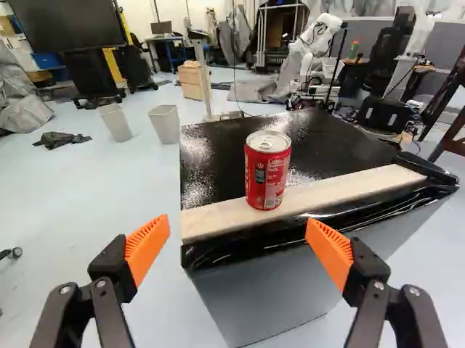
the can measured length: 11.5 centimeters
the can breadth: 5.4 centimeters
